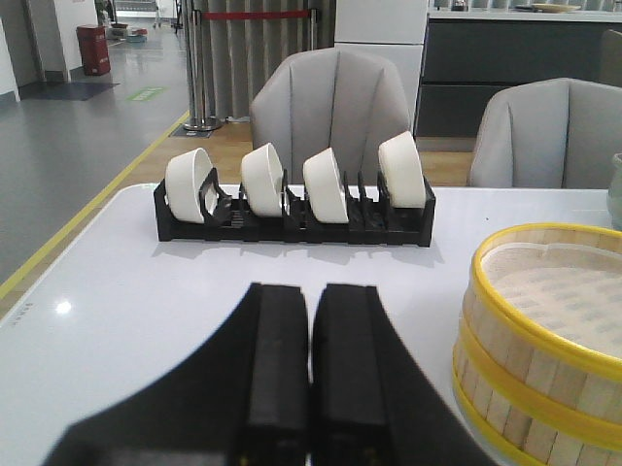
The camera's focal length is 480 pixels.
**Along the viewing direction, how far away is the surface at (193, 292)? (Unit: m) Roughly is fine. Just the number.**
0.60

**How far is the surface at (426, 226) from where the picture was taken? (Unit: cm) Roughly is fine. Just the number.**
70

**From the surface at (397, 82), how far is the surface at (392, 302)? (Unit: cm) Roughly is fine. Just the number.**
107

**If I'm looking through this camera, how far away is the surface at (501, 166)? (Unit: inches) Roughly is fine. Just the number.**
41

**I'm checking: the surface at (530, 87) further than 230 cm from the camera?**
No.

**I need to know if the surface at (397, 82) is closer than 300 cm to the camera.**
Yes.

